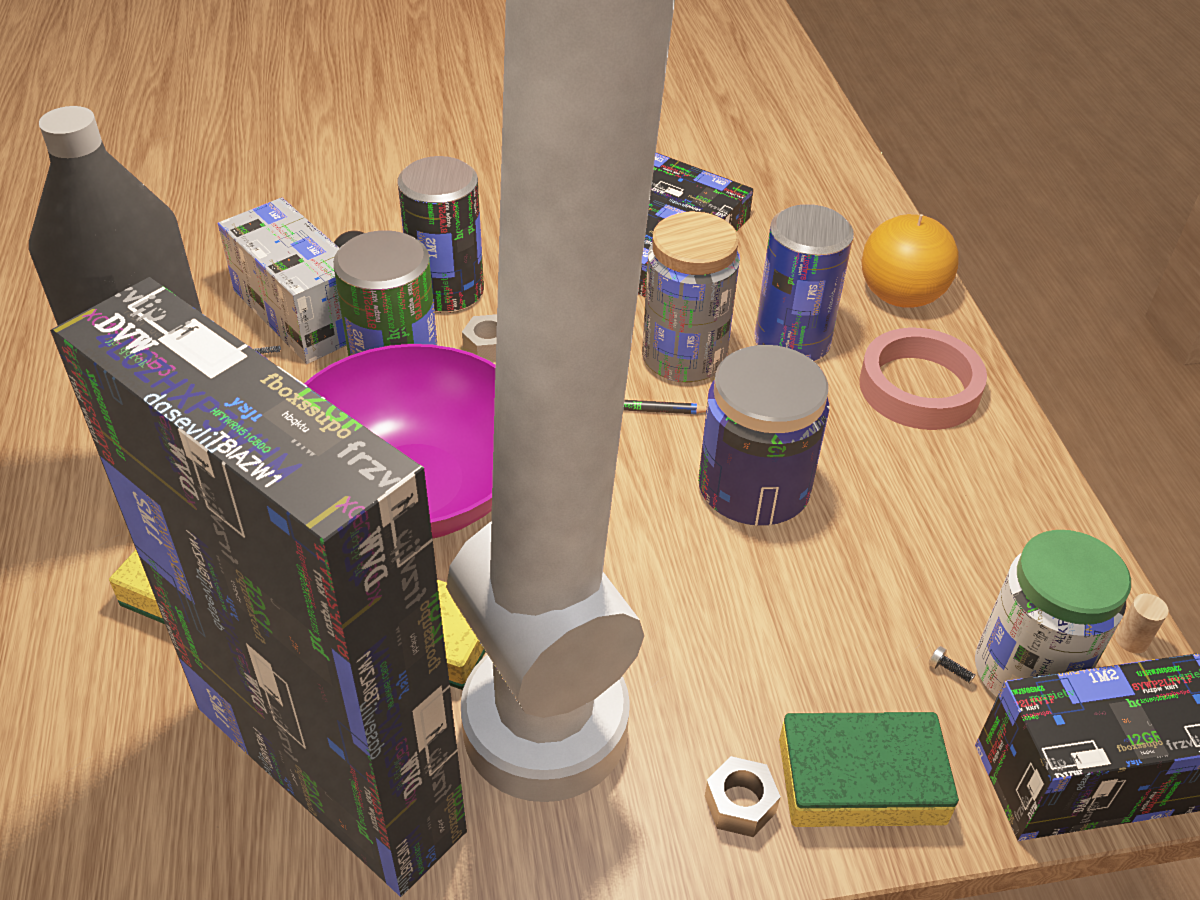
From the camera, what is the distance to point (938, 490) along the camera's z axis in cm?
93.0

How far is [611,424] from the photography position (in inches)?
22.16

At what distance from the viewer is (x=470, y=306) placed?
1.072 m

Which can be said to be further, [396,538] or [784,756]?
[784,756]

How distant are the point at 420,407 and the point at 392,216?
0.944 ft

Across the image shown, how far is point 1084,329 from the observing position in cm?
226.5

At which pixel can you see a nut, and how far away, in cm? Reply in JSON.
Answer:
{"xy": [749, 780], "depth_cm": 74.2}

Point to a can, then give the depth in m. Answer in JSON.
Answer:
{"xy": [385, 291], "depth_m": 0.920}

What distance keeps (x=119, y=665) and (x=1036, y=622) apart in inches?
23.12

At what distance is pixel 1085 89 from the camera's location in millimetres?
2897

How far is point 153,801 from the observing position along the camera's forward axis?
2.410ft

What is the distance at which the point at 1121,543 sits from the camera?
0.896 metres

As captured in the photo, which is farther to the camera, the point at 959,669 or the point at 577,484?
the point at 959,669

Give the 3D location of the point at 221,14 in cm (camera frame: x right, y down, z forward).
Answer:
(-45.2, -52.0, 144.6)

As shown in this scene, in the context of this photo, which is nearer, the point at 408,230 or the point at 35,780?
the point at 35,780

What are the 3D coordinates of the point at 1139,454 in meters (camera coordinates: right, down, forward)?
(0.907, 0.008, 2.037)

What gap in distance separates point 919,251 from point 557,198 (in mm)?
637

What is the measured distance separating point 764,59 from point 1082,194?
1.452m

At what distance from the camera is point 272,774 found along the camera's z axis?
742mm
